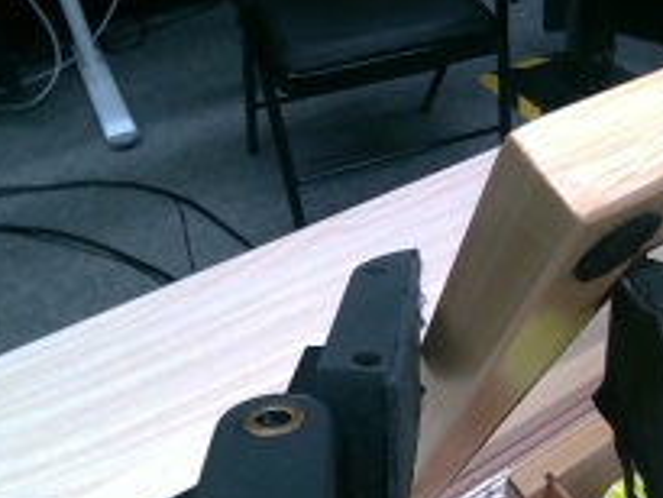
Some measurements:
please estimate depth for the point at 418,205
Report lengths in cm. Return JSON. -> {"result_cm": 51.3}
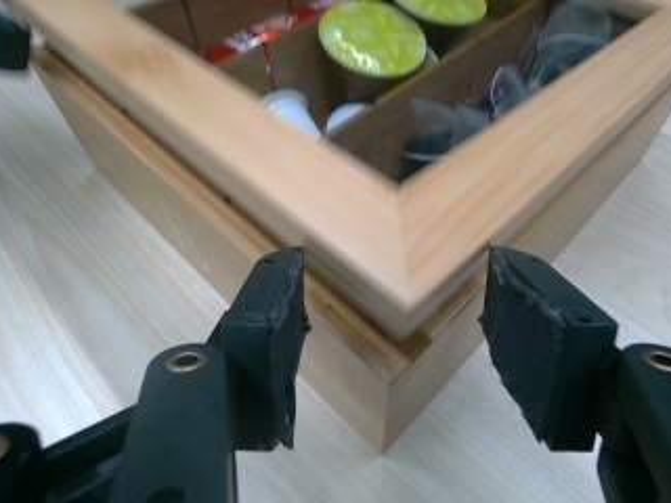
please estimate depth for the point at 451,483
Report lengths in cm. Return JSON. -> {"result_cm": 16.3}
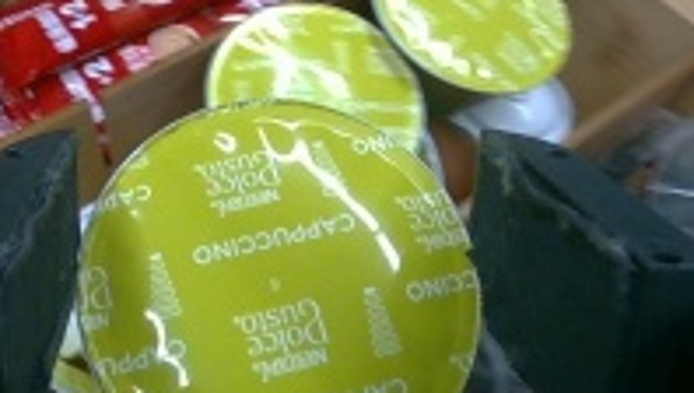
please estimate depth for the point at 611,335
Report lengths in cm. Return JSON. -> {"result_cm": 7.6}
